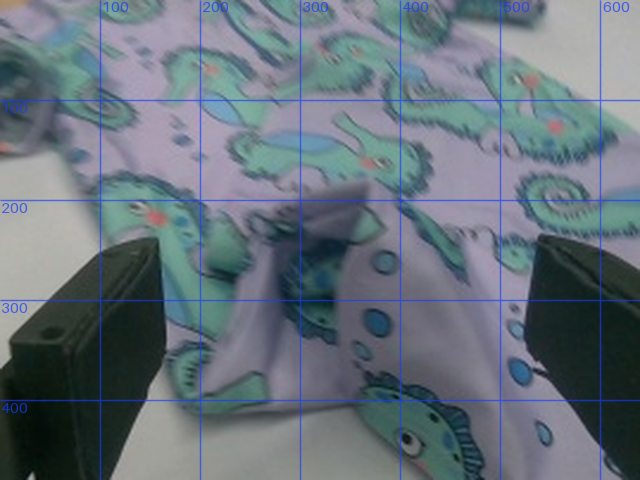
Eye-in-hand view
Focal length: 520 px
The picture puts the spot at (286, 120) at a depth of 27.0 cm.
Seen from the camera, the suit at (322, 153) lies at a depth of 25.3 cm.
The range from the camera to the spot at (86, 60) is 27.8 cm.
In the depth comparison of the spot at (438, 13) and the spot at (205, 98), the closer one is the spot at (205, 98).
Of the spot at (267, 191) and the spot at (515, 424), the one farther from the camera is the spot at (267, 191).
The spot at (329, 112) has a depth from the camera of 27.8 cm.
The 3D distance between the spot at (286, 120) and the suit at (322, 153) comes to 3.3 cm.
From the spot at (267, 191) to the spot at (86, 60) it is 14.1 cm.
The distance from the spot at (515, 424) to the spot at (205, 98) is 22.0 cm.
